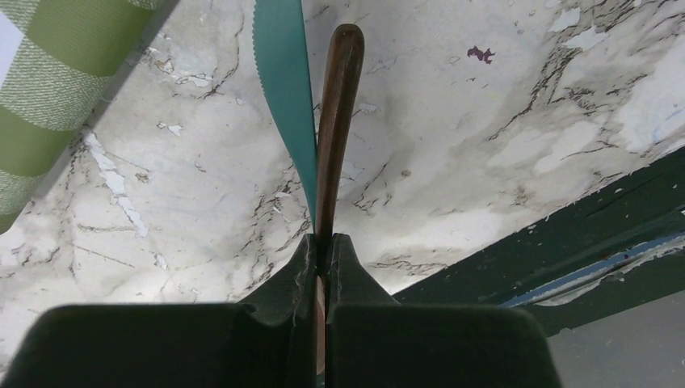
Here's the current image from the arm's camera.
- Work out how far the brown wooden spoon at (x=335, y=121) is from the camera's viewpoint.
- 0.103 m
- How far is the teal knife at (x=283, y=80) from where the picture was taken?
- 0.100 m
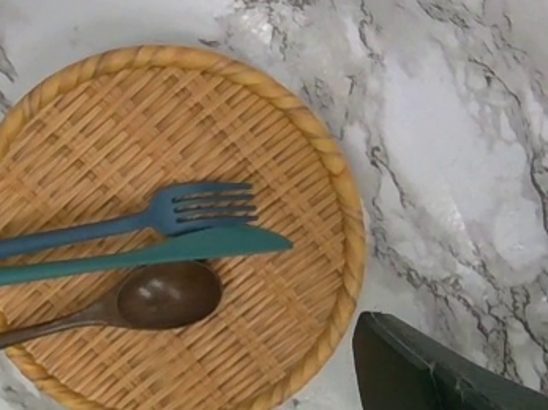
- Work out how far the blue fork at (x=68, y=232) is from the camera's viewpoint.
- 0.292 m
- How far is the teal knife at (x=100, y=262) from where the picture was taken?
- 0.296 m
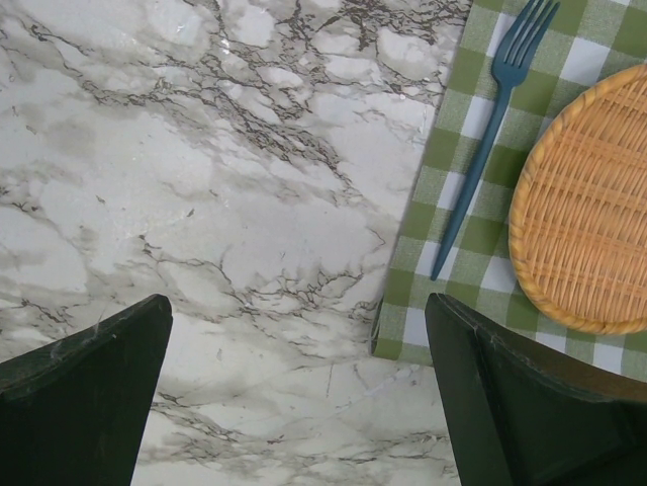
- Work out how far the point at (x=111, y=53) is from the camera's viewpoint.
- 0.247 m
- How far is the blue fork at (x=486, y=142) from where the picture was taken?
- 0.272 m
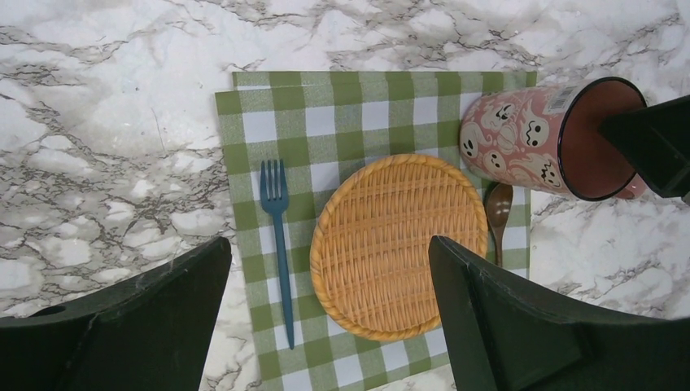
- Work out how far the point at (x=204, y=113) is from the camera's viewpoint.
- 0.272 m
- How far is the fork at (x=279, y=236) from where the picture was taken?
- 0.298 m
